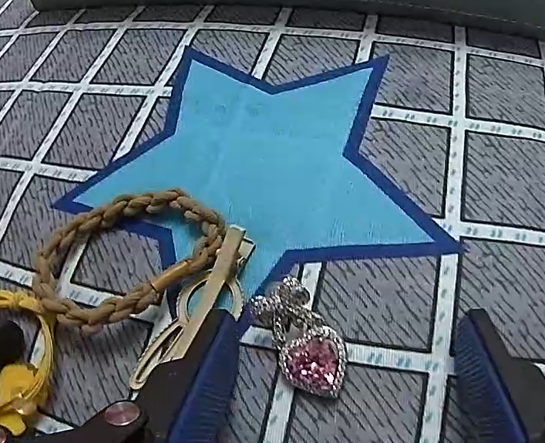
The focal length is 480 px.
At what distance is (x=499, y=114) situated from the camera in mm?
156

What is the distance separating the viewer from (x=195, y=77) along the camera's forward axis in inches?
7.30

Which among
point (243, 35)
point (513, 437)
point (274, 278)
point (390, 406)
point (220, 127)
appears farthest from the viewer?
point (243, 35)

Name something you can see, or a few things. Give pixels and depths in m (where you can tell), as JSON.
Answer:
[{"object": "blue star", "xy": [266, 160], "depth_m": 0.160}, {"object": "yellow cord tie", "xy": [12, 392]}, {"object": "pink heart pendant", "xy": [312, 356], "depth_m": 0.117}, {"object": "beige clip", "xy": [196, 316]}, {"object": "tan braided bracelet", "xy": [126, 256]}]

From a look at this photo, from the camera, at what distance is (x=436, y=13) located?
18.2 centimetres

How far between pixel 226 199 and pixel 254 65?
64 mm

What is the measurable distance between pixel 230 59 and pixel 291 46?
0.03 m

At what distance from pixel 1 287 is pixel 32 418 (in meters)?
0.05

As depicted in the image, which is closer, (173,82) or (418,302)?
(418,302)

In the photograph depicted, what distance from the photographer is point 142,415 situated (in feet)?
0.26

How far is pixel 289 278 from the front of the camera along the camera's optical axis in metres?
0.14

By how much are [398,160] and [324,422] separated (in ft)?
0.28

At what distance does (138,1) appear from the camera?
0.716 feet

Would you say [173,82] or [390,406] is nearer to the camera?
[390,406]

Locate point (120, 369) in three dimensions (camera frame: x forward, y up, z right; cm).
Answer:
(12.9, -4.3, -4.5)

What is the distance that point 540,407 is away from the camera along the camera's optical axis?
0.225ft

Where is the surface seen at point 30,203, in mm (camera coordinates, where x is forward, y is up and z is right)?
(164, 6, -93)

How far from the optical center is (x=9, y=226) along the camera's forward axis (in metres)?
0.16
